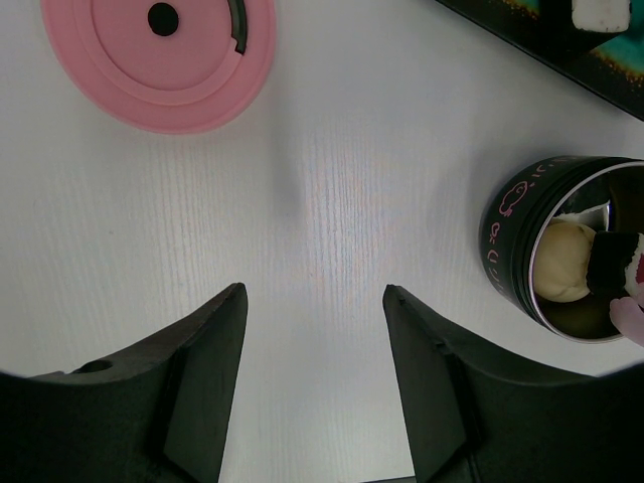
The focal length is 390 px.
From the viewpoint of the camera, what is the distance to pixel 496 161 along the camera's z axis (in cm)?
27.8

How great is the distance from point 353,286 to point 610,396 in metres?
0.25

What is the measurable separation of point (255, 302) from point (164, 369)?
0.21 m

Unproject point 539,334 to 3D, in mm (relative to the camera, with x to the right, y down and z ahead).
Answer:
(180, 74, 324)

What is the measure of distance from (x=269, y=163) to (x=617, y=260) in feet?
0.77

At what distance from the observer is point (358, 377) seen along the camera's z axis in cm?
31.1

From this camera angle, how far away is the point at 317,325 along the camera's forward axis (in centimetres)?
29.3

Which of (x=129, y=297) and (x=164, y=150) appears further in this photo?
(x=129, y=297)

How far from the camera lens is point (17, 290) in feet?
0.84

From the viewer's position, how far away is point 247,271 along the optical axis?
275 mm

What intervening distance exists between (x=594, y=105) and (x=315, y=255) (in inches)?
8.87

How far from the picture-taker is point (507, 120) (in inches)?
10.66

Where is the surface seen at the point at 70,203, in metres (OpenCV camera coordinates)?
(-0.160, -0.026, 0.247)

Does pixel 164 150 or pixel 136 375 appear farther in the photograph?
pixel 164 150

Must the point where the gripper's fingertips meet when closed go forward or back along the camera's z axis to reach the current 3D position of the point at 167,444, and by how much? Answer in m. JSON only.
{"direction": "back", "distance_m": 0.076}

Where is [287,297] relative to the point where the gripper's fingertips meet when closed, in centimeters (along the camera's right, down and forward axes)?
(-2.4, 1.8, 13.5)

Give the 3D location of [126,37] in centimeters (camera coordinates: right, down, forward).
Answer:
(-10.8, -11.4, 21.3)

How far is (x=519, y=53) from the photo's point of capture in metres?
0.26

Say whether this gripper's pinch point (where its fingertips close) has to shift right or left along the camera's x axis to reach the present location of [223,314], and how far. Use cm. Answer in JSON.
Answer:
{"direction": "left", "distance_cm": 2.7}

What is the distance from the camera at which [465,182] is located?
10.98 inches

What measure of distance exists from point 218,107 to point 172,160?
4.7cm

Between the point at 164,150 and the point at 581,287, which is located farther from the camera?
the point at 581,287

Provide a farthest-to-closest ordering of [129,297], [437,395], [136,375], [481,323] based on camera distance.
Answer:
[481,323], [129,297], [437,395], [136,375]

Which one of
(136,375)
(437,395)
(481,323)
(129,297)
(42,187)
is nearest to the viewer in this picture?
(136,375)

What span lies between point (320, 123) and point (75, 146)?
15.2cm

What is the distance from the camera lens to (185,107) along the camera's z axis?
0.749 feet

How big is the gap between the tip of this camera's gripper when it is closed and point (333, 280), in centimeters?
13.6
